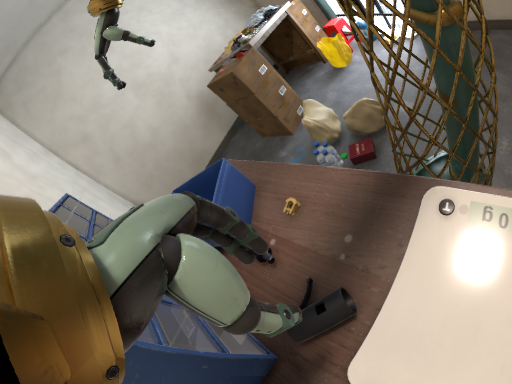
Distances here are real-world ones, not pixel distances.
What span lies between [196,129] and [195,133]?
46 millimetres

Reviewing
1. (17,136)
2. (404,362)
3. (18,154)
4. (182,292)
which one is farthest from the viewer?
(17,136)

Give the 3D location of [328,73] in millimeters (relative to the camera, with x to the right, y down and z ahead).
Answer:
(707, -1156, 2012)

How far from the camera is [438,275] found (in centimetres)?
15.7

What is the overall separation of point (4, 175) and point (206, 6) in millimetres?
2803

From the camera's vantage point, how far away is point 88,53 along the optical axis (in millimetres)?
1595

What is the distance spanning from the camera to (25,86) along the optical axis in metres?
1.27

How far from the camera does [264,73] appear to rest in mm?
1622

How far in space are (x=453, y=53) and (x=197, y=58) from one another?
8.431ft

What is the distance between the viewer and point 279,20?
1.73 meters

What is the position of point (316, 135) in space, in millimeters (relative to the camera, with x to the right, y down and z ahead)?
(393, -367, 1458)

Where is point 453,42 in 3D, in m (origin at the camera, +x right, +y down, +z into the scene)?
(0.380, -0.287, 0.269)

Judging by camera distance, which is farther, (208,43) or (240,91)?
(208,43)

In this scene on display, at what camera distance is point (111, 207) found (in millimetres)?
1336

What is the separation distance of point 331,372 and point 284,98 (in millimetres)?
1856

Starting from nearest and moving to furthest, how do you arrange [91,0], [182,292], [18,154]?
[182,292] < [91,0] < [18,154]

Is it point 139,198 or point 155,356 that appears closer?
point 155,356

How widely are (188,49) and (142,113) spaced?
899 mm

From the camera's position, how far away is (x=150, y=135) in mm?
2156

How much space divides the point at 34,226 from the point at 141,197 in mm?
2437

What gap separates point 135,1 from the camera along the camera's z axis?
1709 mm

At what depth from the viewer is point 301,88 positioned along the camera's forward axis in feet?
7.25

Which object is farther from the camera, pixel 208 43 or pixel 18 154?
pixel 208 43
